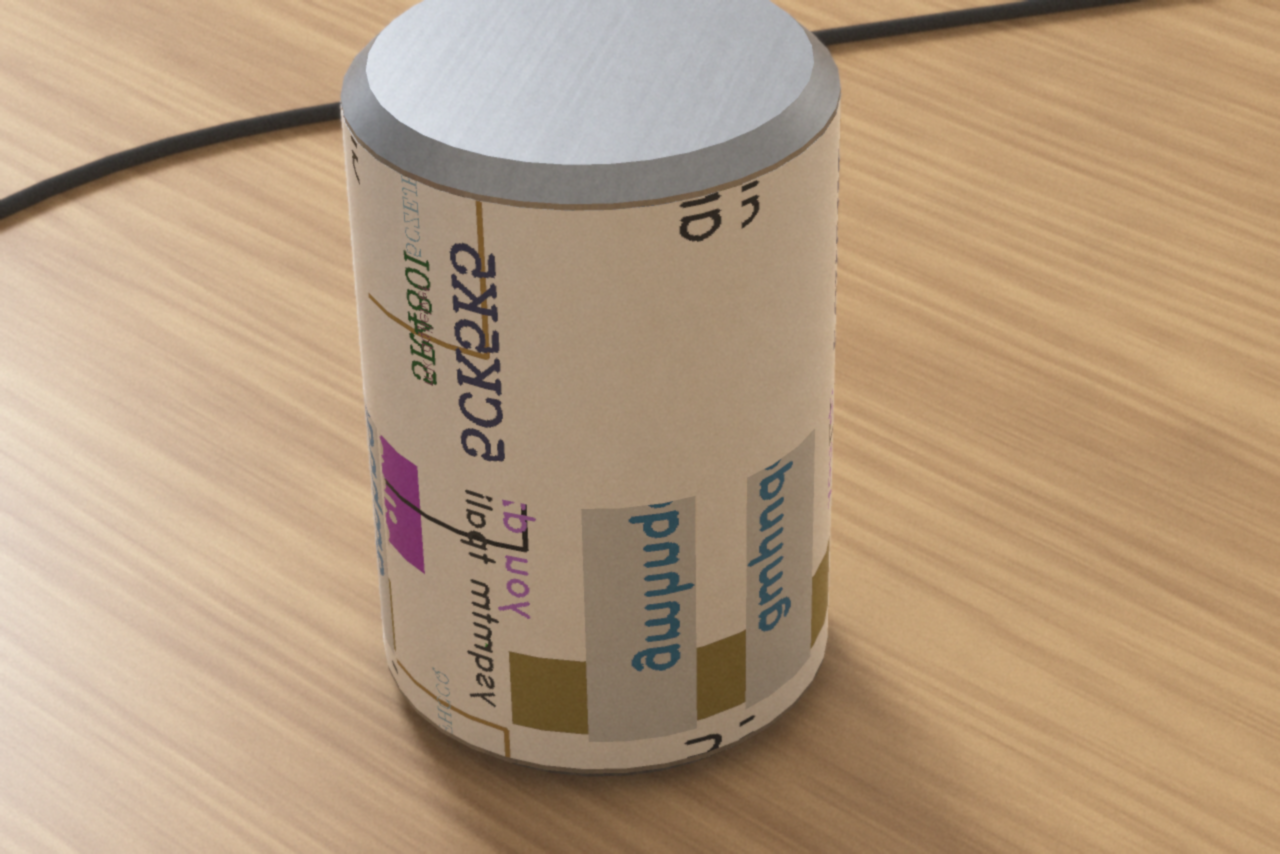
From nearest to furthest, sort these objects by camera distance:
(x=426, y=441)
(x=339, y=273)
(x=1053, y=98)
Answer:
(x=426, y=441) < (x=339, y=273) < (x=1053, y=98)

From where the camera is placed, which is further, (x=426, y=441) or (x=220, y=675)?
(x=220, y=675)

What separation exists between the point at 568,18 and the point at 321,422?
0.13 metres

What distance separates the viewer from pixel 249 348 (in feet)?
1.89

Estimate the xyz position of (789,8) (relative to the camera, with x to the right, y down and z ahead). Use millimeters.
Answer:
(36, -100, 700)

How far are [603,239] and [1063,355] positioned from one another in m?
0.18

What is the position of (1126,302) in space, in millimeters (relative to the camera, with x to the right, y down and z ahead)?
(97, -25, 585)

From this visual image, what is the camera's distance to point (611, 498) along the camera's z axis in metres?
0.43

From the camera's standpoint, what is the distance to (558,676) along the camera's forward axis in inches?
17.76

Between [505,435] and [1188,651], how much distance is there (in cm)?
13.3

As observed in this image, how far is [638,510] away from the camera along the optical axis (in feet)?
1.42

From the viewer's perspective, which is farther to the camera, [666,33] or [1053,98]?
[1053,98]

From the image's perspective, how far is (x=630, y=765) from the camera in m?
0.46

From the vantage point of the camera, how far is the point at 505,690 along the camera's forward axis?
0.46 meters

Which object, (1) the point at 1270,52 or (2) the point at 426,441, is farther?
(1) the point at 1270,52

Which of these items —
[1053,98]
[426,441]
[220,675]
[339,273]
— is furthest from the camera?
[1053,98]

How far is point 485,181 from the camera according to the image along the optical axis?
408mm

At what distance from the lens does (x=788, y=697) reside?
0.47 m

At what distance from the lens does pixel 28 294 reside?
59.4cm

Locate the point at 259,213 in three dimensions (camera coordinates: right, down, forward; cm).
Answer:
(-8.0, -4.5, 62.1)

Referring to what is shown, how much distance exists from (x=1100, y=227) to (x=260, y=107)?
191 mm

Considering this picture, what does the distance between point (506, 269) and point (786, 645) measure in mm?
88

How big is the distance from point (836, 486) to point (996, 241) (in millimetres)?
96
